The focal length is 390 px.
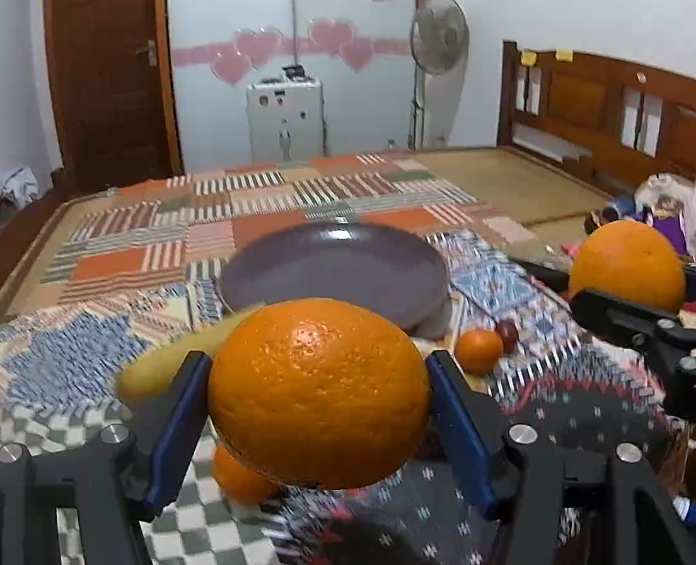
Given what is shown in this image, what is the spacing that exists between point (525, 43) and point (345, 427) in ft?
6.093

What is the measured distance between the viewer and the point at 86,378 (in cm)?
24.3

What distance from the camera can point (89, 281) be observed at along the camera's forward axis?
2.261 feet

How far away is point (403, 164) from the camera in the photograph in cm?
135.0

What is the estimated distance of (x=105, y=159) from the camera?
2253mm

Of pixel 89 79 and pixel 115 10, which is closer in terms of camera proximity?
pixel 115 10

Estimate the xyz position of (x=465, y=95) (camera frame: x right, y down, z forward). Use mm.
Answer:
(663, -1013, 1886)

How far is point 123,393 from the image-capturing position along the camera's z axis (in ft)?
0.666

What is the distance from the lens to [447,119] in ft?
6.872

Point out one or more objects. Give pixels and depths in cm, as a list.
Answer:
- orange (320, 393): 8.8 cm

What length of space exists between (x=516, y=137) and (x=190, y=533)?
6.167ft

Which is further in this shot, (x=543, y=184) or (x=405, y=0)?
(x=405, y=0)

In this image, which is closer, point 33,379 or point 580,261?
point 580,261

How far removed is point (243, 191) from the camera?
1102 millimetres

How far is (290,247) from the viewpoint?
382 millimetres

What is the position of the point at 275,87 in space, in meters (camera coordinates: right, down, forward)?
(-0.325, -0.903, 1.612)

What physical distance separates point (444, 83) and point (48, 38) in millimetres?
2647

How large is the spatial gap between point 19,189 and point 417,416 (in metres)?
1.997
